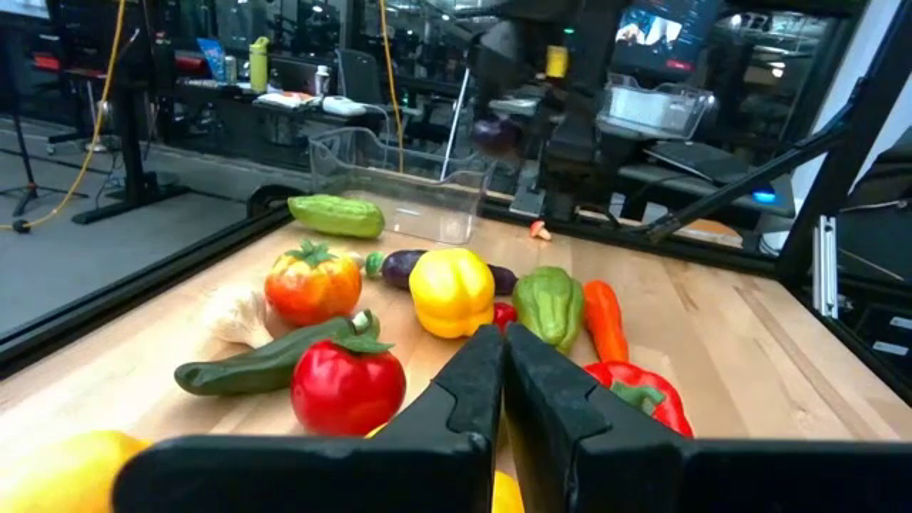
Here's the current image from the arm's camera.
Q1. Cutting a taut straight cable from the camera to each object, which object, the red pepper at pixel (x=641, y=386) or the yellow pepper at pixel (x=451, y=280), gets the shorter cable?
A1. the red pepper

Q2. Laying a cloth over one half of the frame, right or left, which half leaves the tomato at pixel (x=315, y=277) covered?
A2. left

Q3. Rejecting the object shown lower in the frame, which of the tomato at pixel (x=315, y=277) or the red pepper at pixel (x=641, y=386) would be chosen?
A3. the tomato

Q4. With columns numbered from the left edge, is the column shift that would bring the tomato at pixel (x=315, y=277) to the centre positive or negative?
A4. positive

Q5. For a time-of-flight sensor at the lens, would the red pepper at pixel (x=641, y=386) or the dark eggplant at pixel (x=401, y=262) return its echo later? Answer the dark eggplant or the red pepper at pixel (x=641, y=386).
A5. the dark eggplant

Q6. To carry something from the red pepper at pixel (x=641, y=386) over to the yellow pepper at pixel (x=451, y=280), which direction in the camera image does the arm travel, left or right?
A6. left

